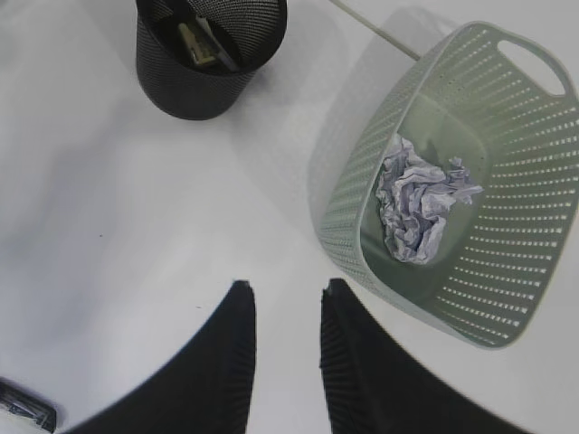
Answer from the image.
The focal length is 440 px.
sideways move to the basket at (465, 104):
16.5 centimeters right
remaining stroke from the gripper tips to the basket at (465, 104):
29.5 centimeters
